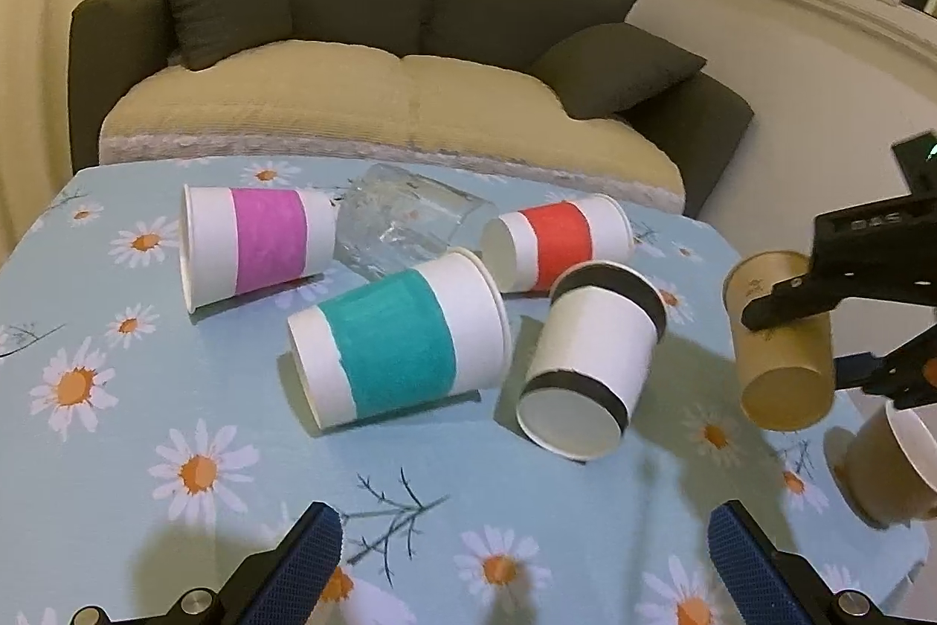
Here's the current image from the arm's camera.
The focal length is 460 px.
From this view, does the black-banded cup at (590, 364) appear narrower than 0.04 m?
No
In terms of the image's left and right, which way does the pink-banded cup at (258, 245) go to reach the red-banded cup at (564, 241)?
Right
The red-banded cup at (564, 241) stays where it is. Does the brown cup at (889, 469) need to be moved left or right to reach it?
Left
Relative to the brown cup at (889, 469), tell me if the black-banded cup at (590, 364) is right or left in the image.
Left
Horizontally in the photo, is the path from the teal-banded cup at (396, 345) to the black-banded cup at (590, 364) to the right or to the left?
Right
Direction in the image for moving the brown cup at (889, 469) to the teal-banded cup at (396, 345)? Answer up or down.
Up
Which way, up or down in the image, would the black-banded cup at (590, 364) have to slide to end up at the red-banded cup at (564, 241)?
Up
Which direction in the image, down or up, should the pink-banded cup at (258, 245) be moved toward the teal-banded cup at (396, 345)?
Down
